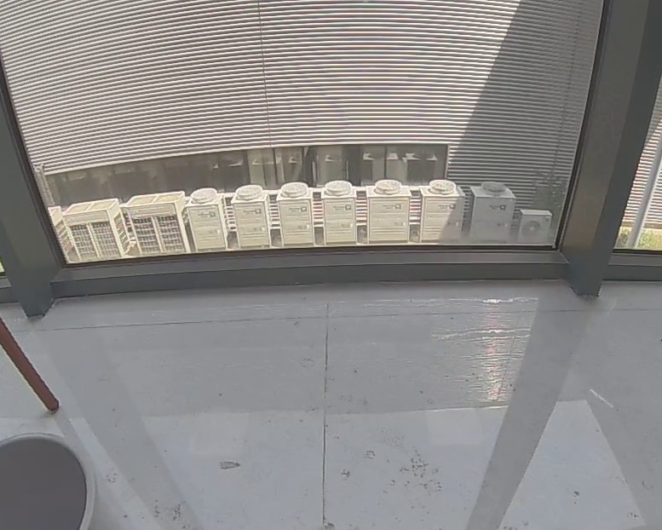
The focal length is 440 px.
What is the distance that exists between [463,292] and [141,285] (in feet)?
2.694

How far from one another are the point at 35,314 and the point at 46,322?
0.212 feet

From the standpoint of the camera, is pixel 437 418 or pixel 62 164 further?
pixel 62 164

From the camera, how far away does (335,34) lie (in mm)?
925

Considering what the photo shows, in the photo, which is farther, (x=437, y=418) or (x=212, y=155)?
(x=212, y=155)

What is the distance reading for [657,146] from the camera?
3.171 ft

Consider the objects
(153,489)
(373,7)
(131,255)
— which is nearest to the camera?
(153,489)

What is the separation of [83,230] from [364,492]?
39.86 inches

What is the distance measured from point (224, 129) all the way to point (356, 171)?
0.326 metres

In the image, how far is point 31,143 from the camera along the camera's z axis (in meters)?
1.030

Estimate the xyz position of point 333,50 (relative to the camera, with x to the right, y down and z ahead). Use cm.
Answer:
(0.0, -47.0, 94.3)

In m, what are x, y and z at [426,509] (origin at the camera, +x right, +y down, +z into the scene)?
(0.140, 0.362, 0.583)

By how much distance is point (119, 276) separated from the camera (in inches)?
43.79

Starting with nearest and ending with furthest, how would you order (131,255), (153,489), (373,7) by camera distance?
(153,489), (373,7), (131,255)

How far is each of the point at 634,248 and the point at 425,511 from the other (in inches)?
39.45

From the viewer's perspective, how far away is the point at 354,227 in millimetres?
1142

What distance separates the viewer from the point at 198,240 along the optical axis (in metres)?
1.166

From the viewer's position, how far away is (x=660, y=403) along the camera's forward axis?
0.708 m

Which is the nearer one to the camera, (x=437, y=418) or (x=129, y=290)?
(x=437, y=418)

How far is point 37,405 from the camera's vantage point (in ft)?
2.631

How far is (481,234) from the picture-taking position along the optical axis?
114.4cm

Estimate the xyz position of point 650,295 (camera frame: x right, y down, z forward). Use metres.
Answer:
(0.863, 0.053, 1.018)

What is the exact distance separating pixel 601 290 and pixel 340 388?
75.8cm
